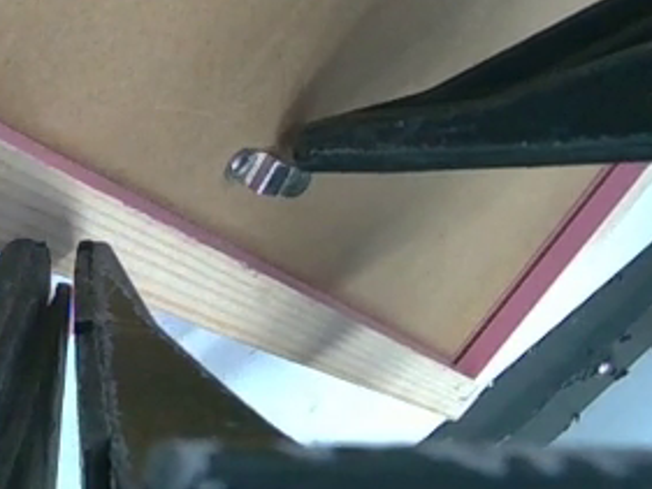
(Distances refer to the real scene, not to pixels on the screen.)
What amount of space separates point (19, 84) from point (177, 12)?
0.029 m

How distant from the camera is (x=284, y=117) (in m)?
0.196

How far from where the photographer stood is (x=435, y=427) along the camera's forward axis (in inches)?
16.67

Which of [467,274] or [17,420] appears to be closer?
[17,420]

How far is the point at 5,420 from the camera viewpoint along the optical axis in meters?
0.094

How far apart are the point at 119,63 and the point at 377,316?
0.152 meters

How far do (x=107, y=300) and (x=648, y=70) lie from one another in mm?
91

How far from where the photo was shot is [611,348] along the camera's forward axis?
1.803ft

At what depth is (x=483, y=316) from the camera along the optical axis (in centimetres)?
35.2

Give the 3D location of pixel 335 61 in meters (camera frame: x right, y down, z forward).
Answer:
(0.001, -0.035, 0.197)

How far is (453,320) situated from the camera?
33.3 centimetres

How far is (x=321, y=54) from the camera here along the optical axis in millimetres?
192

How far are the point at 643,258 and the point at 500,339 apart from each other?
164 mm

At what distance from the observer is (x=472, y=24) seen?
0.752 ft

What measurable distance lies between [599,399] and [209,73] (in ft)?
1.554

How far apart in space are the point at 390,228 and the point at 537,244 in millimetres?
97

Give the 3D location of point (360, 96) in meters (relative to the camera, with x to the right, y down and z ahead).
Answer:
(0.006, -0.031, 0.212)

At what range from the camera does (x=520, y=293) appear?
35.4 centimetres

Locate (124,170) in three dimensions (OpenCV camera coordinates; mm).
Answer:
(-34, -13, 169)
